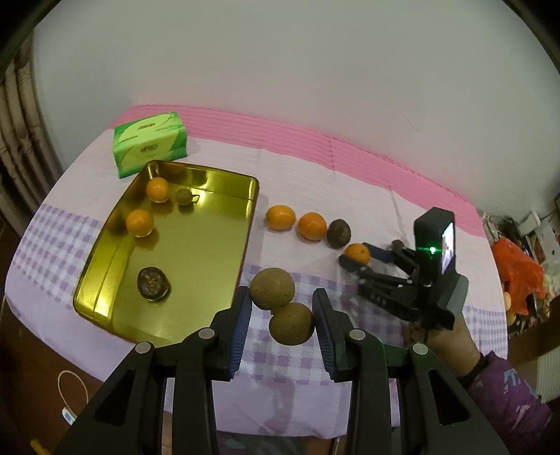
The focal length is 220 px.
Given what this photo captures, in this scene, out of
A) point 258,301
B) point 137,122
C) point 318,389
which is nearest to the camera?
point 258,301

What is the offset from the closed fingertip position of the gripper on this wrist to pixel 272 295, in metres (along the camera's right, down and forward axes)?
(-0.004, -0.005, -0.022)

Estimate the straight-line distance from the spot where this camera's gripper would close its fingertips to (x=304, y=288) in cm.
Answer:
14.1

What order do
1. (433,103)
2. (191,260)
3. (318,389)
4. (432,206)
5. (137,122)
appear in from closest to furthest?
(318,389)
(191,260)
(137,122)
(433,103)
(432,206)

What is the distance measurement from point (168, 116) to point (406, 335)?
532 millimetres

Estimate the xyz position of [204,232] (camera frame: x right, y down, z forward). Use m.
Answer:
(-0.102, -0.007, 0.277)

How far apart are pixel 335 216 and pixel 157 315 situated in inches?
11.81

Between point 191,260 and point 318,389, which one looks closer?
point 318,389

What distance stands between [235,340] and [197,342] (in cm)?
1.4

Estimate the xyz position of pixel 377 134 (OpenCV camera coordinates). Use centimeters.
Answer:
(25.1, -26.6, 47.6)

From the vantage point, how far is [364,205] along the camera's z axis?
38.7cm

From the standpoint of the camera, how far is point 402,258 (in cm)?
26.6

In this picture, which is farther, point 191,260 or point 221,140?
point 221,140

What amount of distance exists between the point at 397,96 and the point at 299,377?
0.579m

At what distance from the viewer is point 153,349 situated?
0.198ft

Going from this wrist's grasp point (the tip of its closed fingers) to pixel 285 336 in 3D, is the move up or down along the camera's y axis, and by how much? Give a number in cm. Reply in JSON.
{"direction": "down", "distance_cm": 1.8}

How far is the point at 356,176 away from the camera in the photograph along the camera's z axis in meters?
0.433

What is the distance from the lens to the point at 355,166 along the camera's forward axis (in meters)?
0.455

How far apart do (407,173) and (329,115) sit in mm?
270

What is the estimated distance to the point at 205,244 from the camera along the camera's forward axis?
0.879 ft

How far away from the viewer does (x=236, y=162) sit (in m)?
0.368

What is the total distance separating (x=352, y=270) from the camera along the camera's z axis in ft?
0.903

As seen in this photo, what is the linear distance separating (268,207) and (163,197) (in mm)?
159

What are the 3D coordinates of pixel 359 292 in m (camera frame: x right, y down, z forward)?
(0.091, 0.064, 0.232)

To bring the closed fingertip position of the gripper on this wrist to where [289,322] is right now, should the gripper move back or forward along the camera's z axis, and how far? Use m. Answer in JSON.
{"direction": "back", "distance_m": 0.025}

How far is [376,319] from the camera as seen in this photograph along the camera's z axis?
0.265m

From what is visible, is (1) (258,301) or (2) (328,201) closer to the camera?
(1) (258,301)
